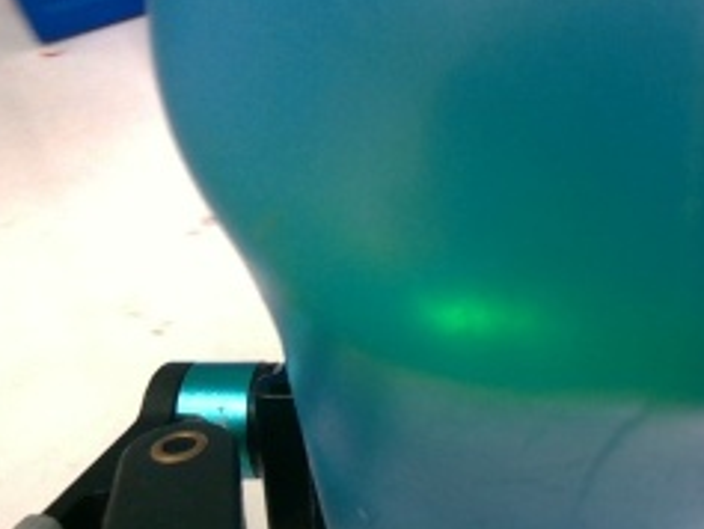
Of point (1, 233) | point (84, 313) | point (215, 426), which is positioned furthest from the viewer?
point (1, 233)

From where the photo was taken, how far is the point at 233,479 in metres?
0.065

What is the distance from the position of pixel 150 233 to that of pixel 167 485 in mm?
242

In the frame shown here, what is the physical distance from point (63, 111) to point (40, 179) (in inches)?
2.18

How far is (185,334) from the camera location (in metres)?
0.254

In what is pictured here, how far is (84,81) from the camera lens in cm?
38.2

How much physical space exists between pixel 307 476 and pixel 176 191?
24.2 centimetres

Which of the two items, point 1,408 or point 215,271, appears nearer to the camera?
point 1,408

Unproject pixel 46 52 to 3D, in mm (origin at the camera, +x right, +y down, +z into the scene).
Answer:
(-178, -125, 409)

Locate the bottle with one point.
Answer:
(604, 233)

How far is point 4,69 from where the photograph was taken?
398 mm

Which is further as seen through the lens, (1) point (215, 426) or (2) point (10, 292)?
(2) point (10, 292)

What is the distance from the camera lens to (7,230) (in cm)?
30.4

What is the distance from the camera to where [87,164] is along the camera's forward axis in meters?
0.331

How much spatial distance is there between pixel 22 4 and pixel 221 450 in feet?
1.331

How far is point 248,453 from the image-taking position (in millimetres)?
89

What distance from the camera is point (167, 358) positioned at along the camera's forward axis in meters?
0.247

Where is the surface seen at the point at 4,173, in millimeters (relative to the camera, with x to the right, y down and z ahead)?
(-164, -43, 331)
